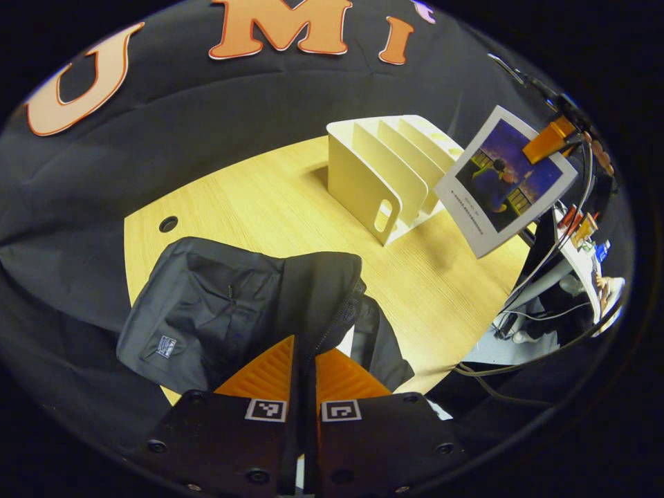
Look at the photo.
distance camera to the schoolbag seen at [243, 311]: 30.3 cm
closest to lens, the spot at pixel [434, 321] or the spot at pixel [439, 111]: the spot at pixel [434, 321]
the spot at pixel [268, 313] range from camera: 30.8 cm
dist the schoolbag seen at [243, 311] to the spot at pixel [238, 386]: 25.0 cm
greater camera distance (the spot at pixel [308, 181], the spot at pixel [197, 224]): the spot at pixel [308, 181]
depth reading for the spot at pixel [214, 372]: 25.0 cm
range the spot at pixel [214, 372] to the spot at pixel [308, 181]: 52.6 cm
